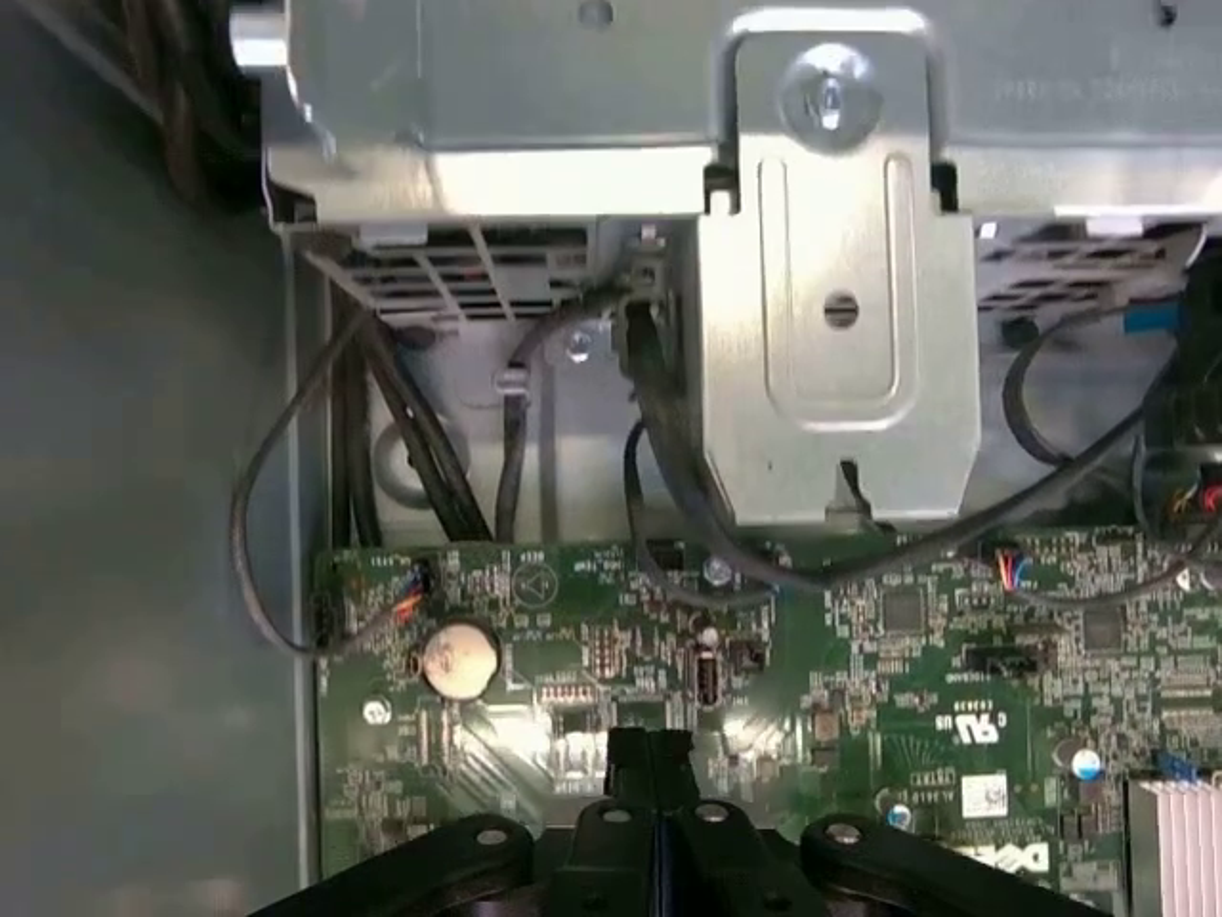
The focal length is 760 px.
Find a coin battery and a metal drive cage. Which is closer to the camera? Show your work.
Coin battery: at (459, 658), depth ≈ 20.1 cm
Metal drive cage: at (841, 287), depth ≈ 12.9 cm
Compare the depths: 12.9 < 20.1
Closer to the camera: metal drive cage
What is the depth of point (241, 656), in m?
0.168
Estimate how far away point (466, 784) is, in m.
0.206
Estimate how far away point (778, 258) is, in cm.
12.8
